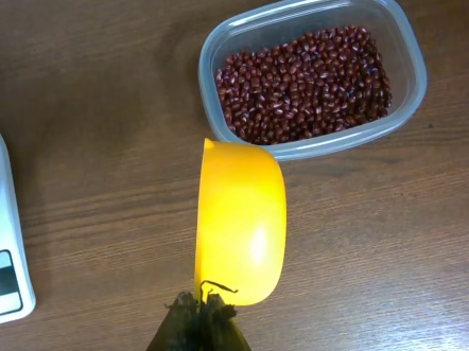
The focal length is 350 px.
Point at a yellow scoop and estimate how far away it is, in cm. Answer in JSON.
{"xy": [242, 191], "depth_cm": 10.1}
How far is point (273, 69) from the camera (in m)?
0.289
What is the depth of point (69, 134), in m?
0.340
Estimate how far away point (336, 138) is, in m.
0.243
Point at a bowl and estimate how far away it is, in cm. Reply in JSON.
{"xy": [271, 25], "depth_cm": 27.4}
